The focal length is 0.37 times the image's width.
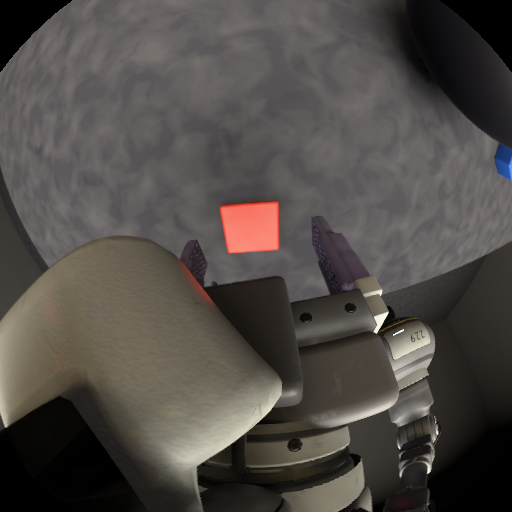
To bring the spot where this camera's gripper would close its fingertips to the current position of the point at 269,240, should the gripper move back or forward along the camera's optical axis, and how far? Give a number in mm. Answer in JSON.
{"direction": "forward", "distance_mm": 86}

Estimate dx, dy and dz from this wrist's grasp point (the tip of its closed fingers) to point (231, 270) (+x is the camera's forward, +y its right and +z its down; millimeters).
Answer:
(127, -37, 34)

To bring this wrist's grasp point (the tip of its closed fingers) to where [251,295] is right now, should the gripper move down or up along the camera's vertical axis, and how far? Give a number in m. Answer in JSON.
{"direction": "down", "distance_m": 0.023}

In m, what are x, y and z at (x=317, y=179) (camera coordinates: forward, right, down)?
(0.202, 0.072, -0.090)

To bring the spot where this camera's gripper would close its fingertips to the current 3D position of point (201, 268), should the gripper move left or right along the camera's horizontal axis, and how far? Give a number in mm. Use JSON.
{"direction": "left", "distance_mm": 45}

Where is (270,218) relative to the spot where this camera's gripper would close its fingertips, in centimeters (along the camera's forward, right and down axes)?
(6.7, 1.8, -3.3)

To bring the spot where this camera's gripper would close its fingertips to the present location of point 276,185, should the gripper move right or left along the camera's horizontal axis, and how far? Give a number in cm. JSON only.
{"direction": "right", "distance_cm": 2.4}

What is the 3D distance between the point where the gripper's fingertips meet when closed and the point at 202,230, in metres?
0.11

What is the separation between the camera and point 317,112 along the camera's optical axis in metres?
0.15

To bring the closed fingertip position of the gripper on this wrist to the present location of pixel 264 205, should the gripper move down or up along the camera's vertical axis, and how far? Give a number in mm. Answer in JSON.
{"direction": "up", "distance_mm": 46}

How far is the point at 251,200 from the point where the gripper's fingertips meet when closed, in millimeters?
81

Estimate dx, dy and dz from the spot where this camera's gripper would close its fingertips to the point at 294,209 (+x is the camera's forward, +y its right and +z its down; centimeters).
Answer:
(6.8, 4.8, -4.5)

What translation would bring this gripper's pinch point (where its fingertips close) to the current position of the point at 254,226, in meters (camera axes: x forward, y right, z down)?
(0.073, -0.002, -0.024)

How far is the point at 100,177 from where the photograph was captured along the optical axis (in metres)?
0.18

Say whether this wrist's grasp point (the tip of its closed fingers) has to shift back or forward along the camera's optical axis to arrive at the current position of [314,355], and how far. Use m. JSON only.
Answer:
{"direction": "back", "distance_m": 0.105}

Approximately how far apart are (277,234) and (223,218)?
7.1cm

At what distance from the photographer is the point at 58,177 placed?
0.16 meters

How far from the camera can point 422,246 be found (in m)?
0.27

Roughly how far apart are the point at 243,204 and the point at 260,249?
0.220 feet

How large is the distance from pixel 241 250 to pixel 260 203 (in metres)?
0.07
